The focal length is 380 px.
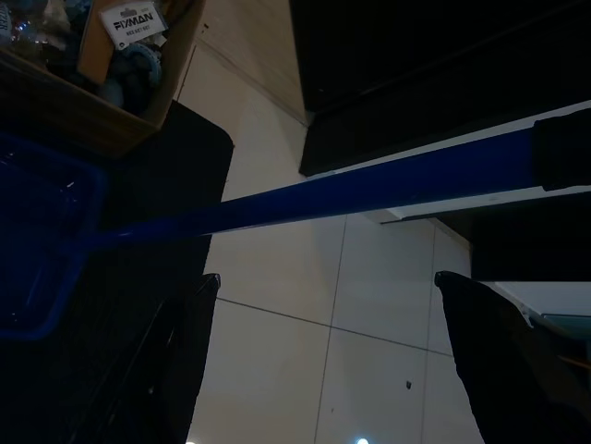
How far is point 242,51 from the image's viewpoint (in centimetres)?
83.5

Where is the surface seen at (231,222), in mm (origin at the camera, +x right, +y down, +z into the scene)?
(-34, 5, 205)

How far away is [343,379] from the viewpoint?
0.912 m

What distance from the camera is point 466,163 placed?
0.116m

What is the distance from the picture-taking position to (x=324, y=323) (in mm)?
899

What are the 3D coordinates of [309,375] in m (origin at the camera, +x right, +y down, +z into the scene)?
(0.043, 0.380, 0.859)

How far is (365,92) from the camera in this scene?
83.6 cm

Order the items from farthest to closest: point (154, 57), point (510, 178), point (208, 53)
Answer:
point (208, 53) > point (154, 57) > point (510, 178)

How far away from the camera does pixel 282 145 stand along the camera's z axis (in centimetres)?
87.9

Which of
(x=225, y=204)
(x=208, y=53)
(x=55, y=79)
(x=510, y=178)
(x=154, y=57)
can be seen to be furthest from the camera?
(x=208, y=53)

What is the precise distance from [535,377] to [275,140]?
2.731ft

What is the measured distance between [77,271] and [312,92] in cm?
66.5

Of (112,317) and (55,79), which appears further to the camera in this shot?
(112,317)

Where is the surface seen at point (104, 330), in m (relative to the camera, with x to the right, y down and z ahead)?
(-0.283, 0.178, 0.555)

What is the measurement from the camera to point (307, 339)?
34.15 inches

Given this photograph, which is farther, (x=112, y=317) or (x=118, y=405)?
(x=112, y=317)

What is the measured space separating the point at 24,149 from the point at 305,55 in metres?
0.659

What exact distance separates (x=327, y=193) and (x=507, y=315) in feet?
0.295

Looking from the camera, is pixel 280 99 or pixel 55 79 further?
pixel 280 99

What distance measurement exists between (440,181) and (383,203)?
0.082ft

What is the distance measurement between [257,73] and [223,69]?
8.7 cm

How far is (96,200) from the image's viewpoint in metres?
0.501

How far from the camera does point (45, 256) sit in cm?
51.4
